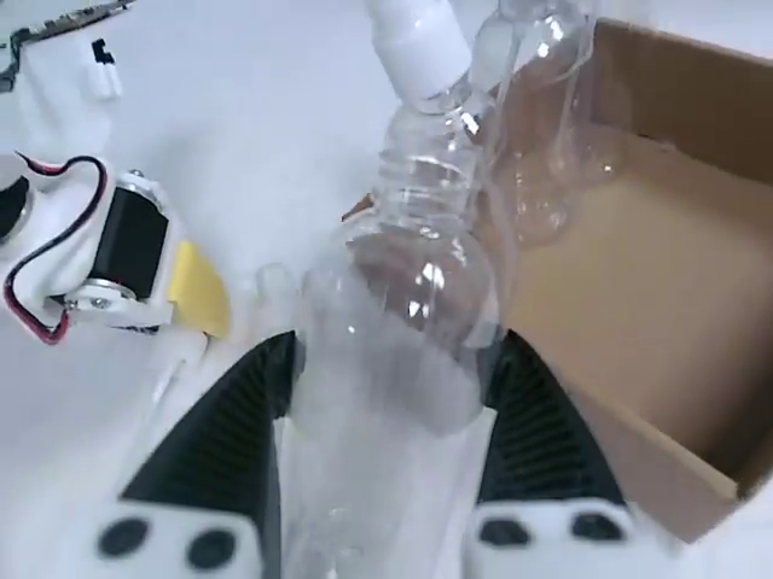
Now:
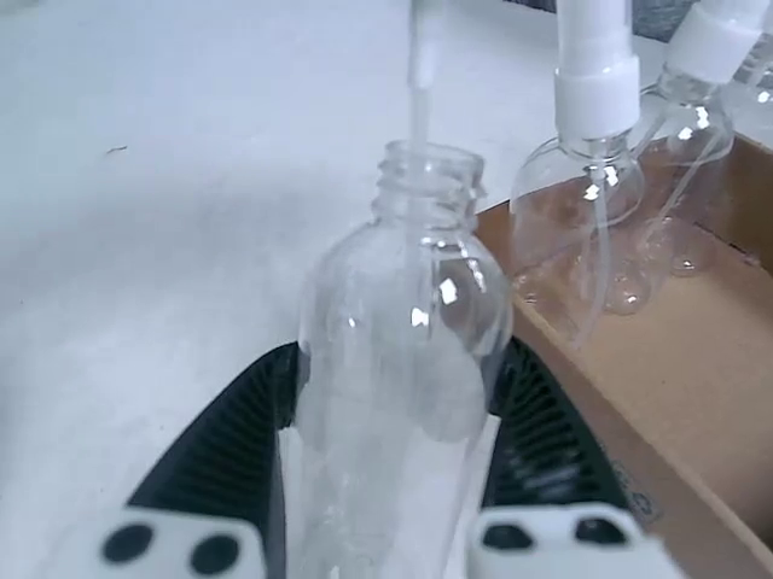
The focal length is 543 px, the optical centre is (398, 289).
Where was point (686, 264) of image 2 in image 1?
[606, 169]
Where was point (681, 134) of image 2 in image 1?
[540, 53]
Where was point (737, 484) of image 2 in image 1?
[695, 377]
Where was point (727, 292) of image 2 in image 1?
[650, 186]
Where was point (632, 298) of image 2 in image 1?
[557, 222]
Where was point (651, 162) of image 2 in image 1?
[520, 92]
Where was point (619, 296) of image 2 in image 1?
[544, 224]
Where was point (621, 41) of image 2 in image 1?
out of view
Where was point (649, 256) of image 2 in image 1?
[564, 173]
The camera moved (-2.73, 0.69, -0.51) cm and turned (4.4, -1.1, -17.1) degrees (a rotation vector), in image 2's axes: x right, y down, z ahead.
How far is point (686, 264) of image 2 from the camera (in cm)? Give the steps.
In image 1: (606, 169)
Lens distortion: small
With the camera's turn undone = (606, 169) rotated by (-4.4, 1.1, 17.1) degrees = (636, 278)
Disparity in x = 636 − 686 = -50 px
Pixels from centre = 636 − 398 = 238 px
Depth = (focal length × move right − pixels from centre × move ahead) / disparity = (543 × (-2.73) − 238 × (-0.51)) / (-50) = (-1482.39 − (-121.38)) / (-50) = -1361.01 / (-50) = 27.2 cm
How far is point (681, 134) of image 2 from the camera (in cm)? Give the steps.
In image 1: (540, 53)
Lens distortion: small
With the camera's turn undone = (540, 53) rotated by (-4.4, 1.1, 17.1) degrees = (603, 151)
Disparity in x = 603 − 681 = -78 px
Pixels from centre = 603 − 398 = 205 px
Depth = (focal length × move right − pixels from centre × move ahead) / disparity = (543 × (-2.73) − 205 × (-0.51)) / (-78) = (-1482.39 − (-104.55)) / (-78) = -1377.84 / (-78) = 17.7 cm
